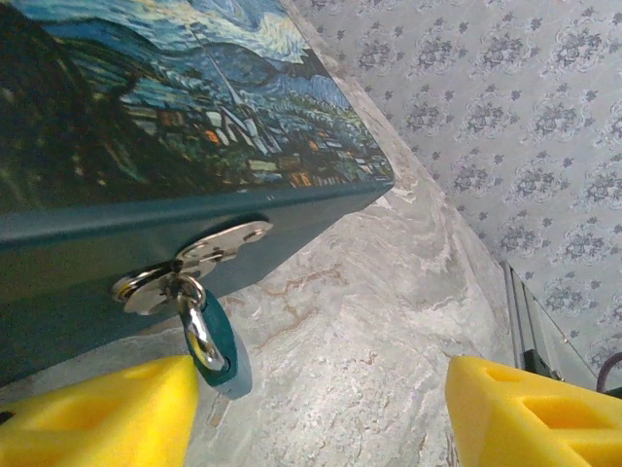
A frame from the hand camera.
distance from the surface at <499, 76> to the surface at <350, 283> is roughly 44.5 cm
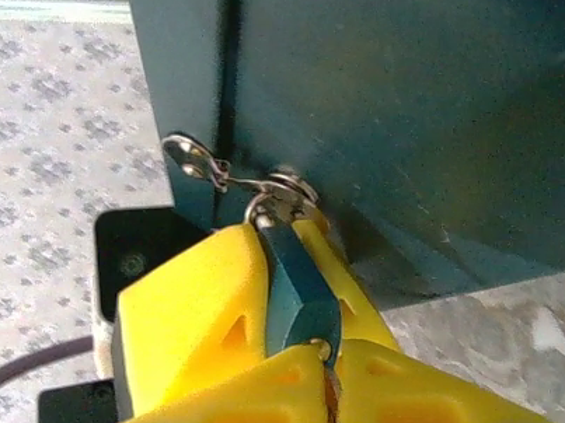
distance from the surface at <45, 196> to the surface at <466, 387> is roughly 76.1 cm
